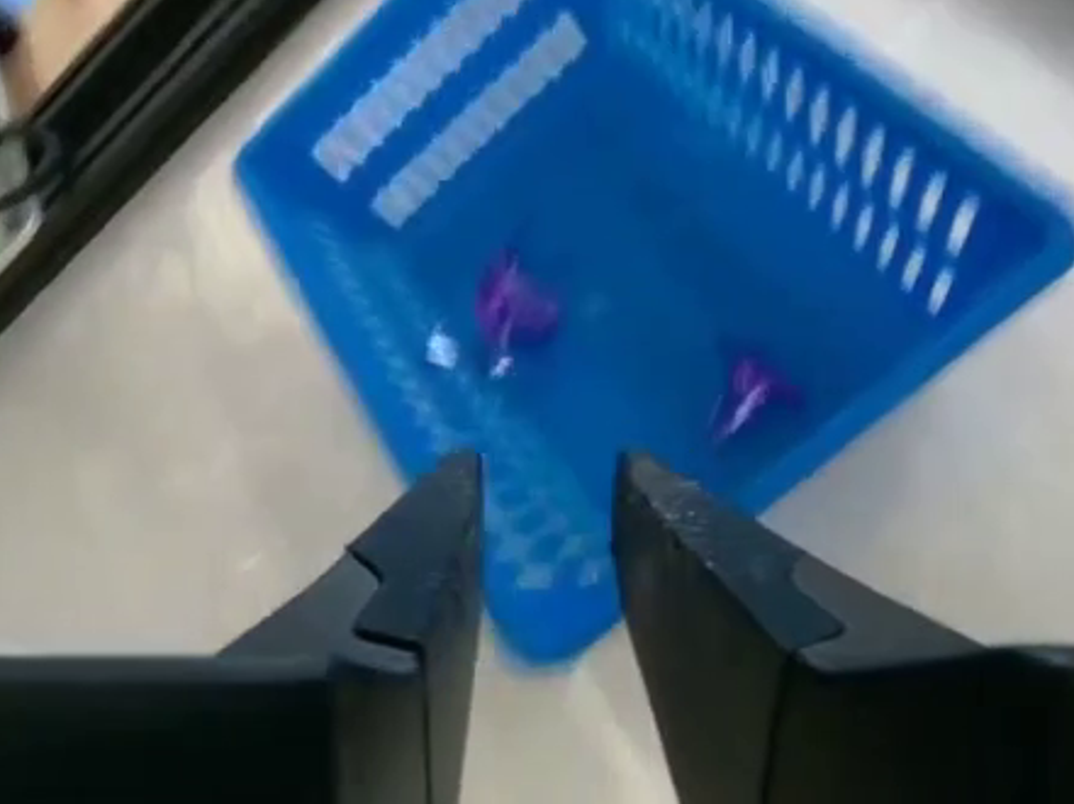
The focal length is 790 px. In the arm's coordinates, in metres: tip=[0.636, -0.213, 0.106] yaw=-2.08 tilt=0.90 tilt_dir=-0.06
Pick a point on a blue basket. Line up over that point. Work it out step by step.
Blue basket: pixel (583, 108)
Where the gripper would land: (721, 584)
Gap right in the image ≈ -0.020 m
Gap up in the image ≈ 0.133 m
Image right, in the arm's axes = (cos(yaw), sin(yaw)) = (cos(-2.08), sin(-2.08)) = (-0.487, -0.873)
Image up, in the arm's axes = (-sin(yaw), cos(yaw)) = (0.873, -0.487)
Move = gap right * image right + gap up * image up = -0.020 * (-0.487, -0.873) + 0.133 * (0.873, -0.487) = (0.126, -0.047) m
Goal = tip + move = (0.636, -0.213) + (0.126, -0.047) = (0.762, -0.260) m
Distance to move = sqrt(0.126^2 + (-0.047)^2) = 0.134 m
Lined up already (within 0.02 m)? 0.134 >= 0.02, so no
